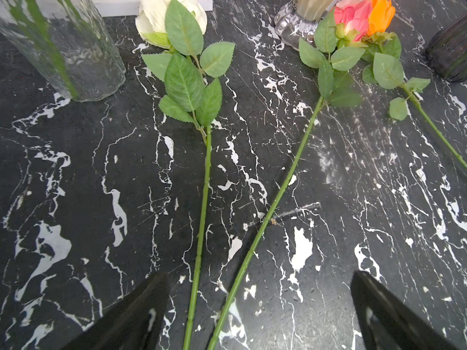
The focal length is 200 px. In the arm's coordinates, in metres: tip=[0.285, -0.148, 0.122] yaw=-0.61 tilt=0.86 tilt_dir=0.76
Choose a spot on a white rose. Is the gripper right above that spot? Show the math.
White rose: pixel (150, 19)
Where the gripper would land: (237, 265)
Error right in the picture ≈ -0.115 m
Error up in the picture ≈ 0.249 m
Picture right, in the arm's axes = (cos(yaw), sin(yaw)) = (cos(-0.61), sin(-0.61)) = (0.820, -0.573)
Picture up, in the arm's axes = (-sin(yaw), cos(yaw)) = (0.573, 0.820)
Move = error right * picture right + error up * picture up = -0.115 * (0.820, -0.573) + 0.249 * (0.573, 0.820) = (0.048, 0.270) m
Target = tip + move = (0.285, -0.148) + (0.048, 0.270) = (0.333, 0.122) m
Length of the move = sqrt(0.048^2 + 0.270^2) = 0.274 m
Lined up (within 0.02 m)? 0.274 >= 0.02, so no
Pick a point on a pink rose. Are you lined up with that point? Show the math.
Pink rose: pixel (347, 17)
Where the gripper would land: (237, 265)
Error right in the picture ≈ 0.151 m
Error up in the picture ≈ 0.327 m
Picture right, in the arm's axes = (cos(yaw), sin(yaw)) = (cos(-0.61), sin(-0.61)) = (0.820, -0.573)
Picture up, in the arm's axes = (-sin(yaw), cos(yaw)) = (0.573, 0.820)
Move = error right * picture right + error up * picture up = 0.151 * (0.820, -0.573) + 0.327 * (0.573, 0.820) = (0.311, 0.182) m
Target = tip + move = (0.285, -0.148) + (0.311, 0.182) = (0.596, 0.034) m
Length of the move = sqrt(0.311^2 + 0.182^2) = 0.360 m
Lined up (within 0.02 m)? 0.360 >= 0.02, so no
